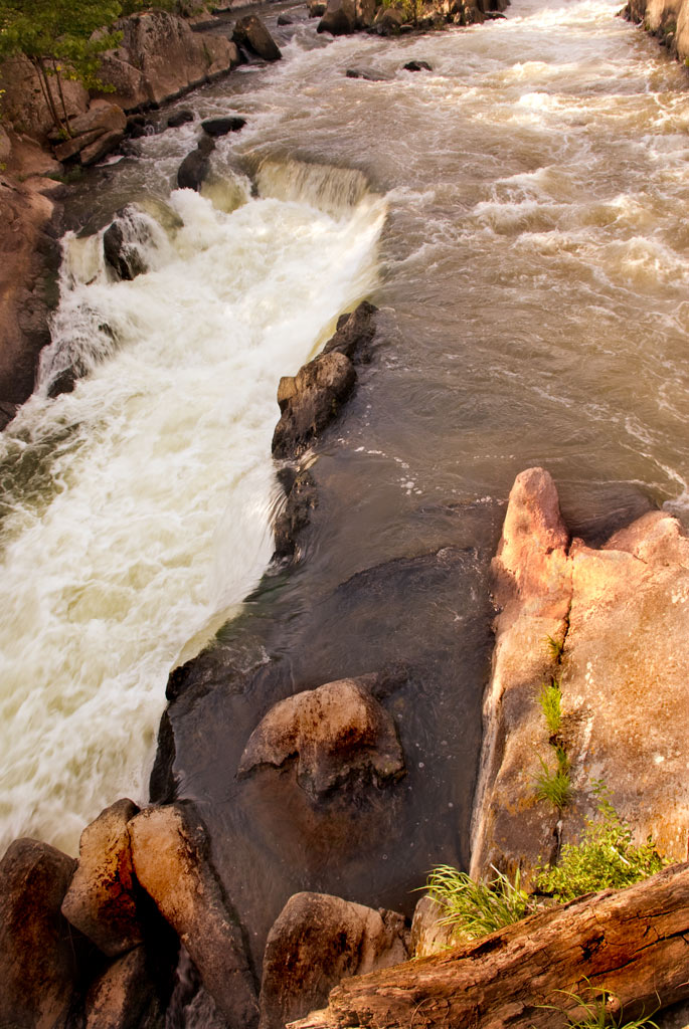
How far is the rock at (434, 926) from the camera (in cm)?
425.0
